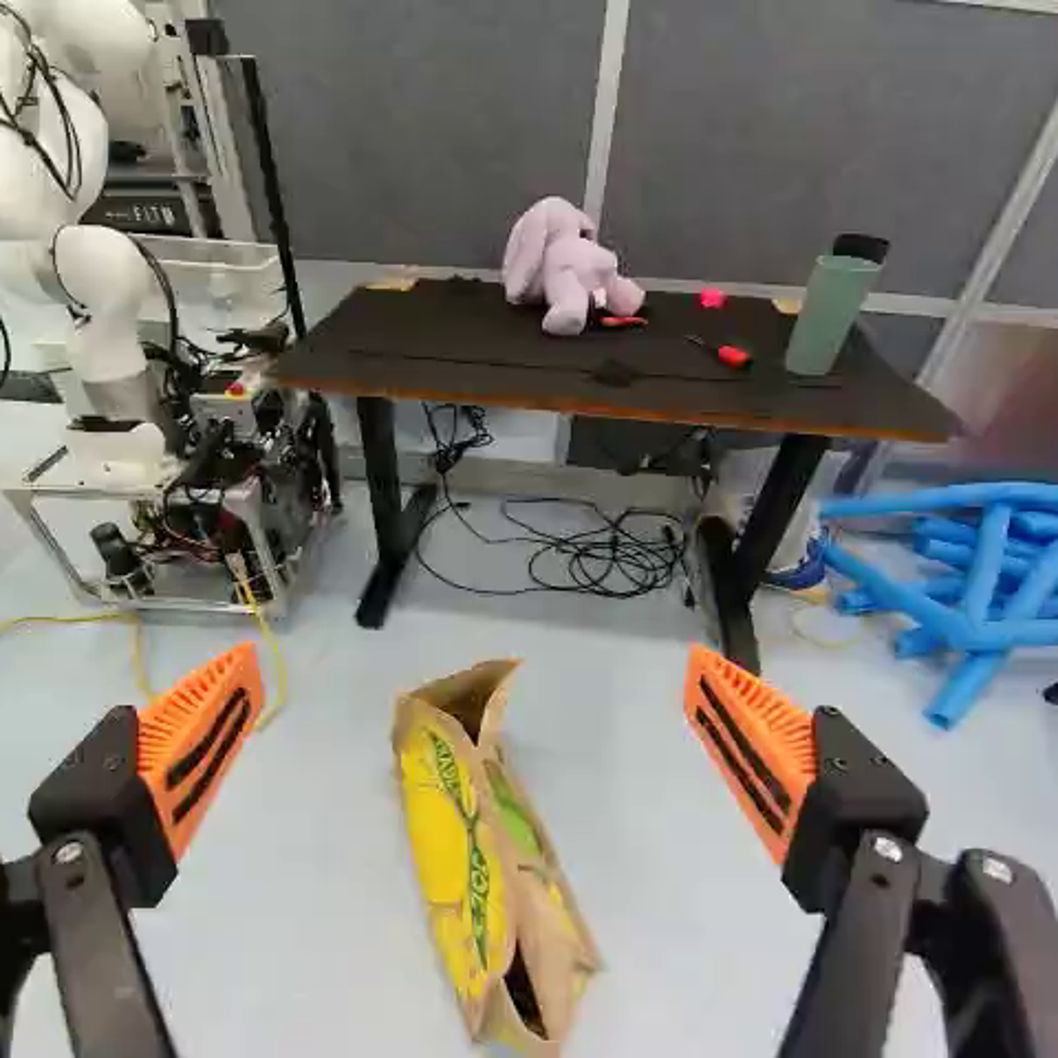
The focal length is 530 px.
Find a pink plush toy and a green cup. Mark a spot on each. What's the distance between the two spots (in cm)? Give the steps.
Pink plush toy: at (569, 265), depth ≈ 99.4 cm
Green cup: at (829, 311), depth ≈ 81.4 cm
Difference in the image plane ≈ 40.9 cm
Depth difference = 99.4 − 81.4 = 18.0 cm
Total distance = √(difference in the image plane² + depth difference²) = √(40.9² + 18.0²) = 44.7 cm
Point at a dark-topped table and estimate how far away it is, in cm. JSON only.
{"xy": [389, 353], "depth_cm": 94.7}
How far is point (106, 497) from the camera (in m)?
1.02
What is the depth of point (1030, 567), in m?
1.22
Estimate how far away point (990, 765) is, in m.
1.03
